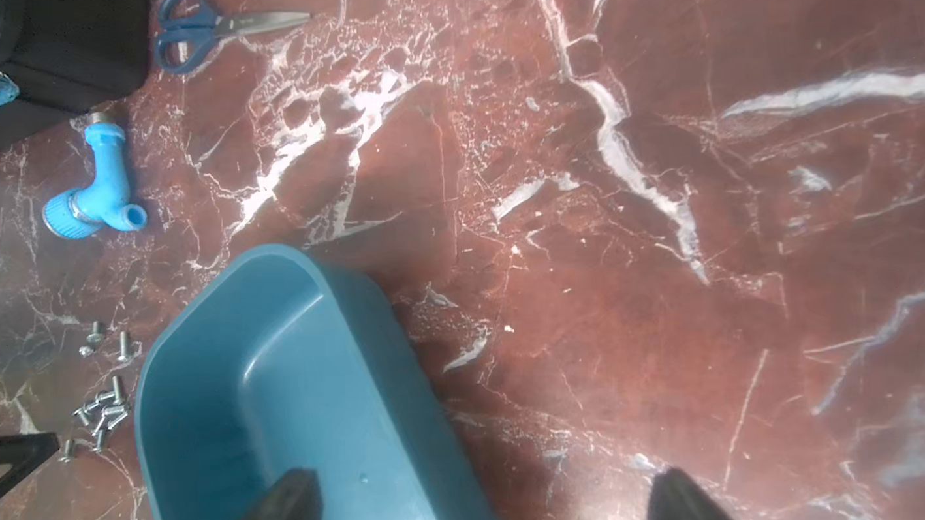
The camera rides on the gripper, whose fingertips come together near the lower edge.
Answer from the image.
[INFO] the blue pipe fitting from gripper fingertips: 17.6 in
